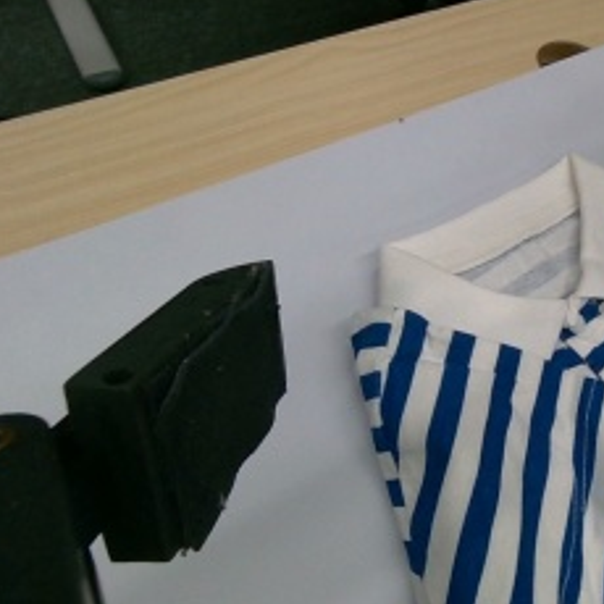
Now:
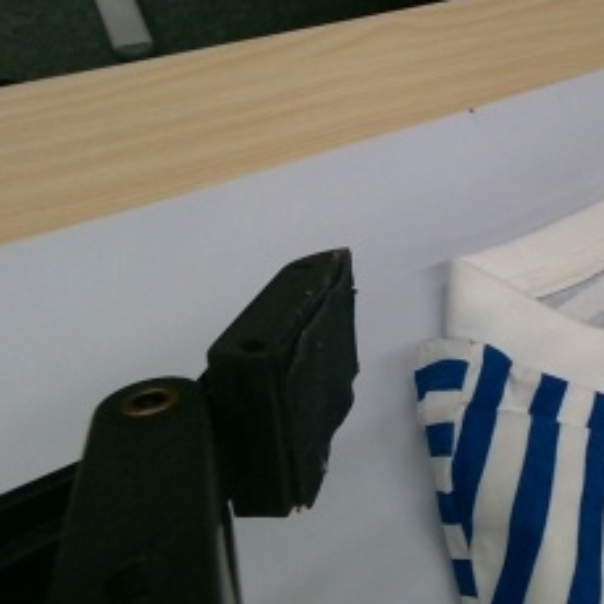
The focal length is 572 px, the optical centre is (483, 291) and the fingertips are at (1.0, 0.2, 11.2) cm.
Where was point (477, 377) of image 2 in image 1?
[399, 336]
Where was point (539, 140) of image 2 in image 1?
[462, 141]
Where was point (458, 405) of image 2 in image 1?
[384, 358]
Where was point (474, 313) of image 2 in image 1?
[399, 287]
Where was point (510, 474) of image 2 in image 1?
[426, 407]
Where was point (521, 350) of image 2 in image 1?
[438, 314]
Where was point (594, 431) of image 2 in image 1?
[499, 375]
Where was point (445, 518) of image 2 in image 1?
[378, 448]
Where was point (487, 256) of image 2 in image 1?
[412, 241]
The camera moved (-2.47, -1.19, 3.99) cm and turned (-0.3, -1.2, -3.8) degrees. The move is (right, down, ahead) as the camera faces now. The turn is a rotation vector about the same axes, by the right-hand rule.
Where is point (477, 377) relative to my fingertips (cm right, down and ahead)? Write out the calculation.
In image 1: (399, 336)
Lens distortion: small
Corrected for the turn = (399, 336) rotated by (0.3, 1.2, 3.8) degrees = (409, 328)
Shift in x = 409 - 477 = -68 px
Pixels from centre = 409 - 483 = -74 px
Depth = (focal length · move right - pixels from centre · move ahead) / shift = (572 · (-2.47) - (-74) · 3.99) / (-68) = (-1412.84 - (-295.26)) / (-68) = -1117.58 / (-68) = 16.4 cm
Right of the camera = (x - centre x) · depth / focal length = (477 - 483) · 16.4 / 572 = -0.2 cm
Down from the camera = (y - centre y) · depth / focal length = (377 - 291) · 16.4 / 572 = 2.5 cm
From the fingertips = (right, down, depth) - fingertips = (-0.2, 2.5, 16.4) - (1.0, 0.2, 11.2) = (-1.2, 2.3, 5.2) cm
If I closed now, would that point be between the fingertips? no
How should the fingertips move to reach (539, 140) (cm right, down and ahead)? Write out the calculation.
In image 1: (462, 141)
Lens distortion: small
Corrected for the turn = (462, 141) rotated by (0.3, 1.2, 3.8) degrees = (484, 137)
Shift in x = 484 - 539 = -55 px
Pixels from centre = 484 - 483 = 1 px
Depth = (focal length · move right - pixels from centre · move ahead) / shift = (572 · (-2.47) - 1 · 3.99) / (-55) = (-1412.84 - 3.99) / (-55) = -1416.83 / (-55) = 25.8 cm
Right of the camera = (x - centre x) · depth / focal length = (539 - 483) · 25.8 / 572 = 2.5 cm
Down from the camera = (y - centre y) · depth / focal length = (140 - 291) · 25.8 / 572 = -6.8 cm
From the fingertips = (right, down, depth) - fingertips = (2.5, -6.8, 25.8) - (1.0, 0.2, 11.2) = (1.5, -7.0, 14.6) cm
If I closed now, would that point be between the fingertips? no
